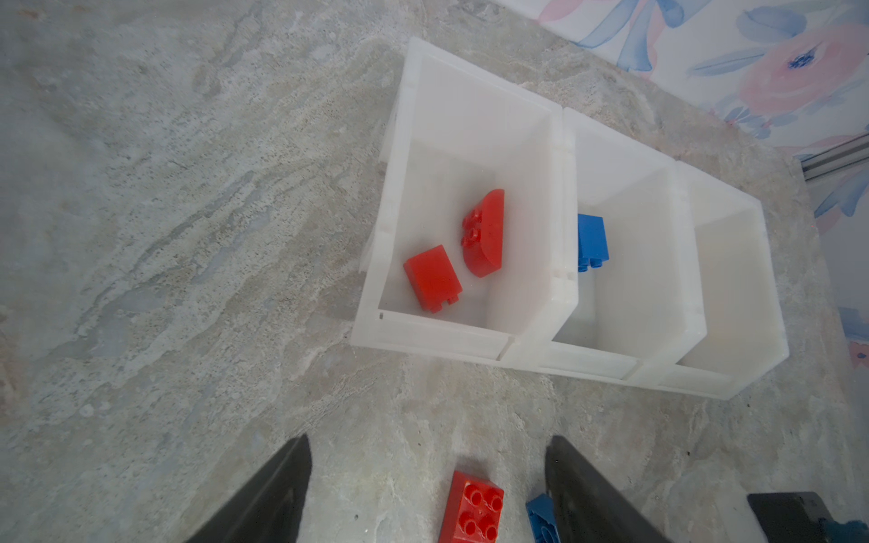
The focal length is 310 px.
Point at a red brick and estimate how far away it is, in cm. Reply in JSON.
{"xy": [433, 277], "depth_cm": 23.1}
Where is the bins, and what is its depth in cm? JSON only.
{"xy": [540, 328], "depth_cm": 20.1}
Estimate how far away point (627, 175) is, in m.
0.274
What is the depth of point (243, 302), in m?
0.201
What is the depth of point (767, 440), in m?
0.350
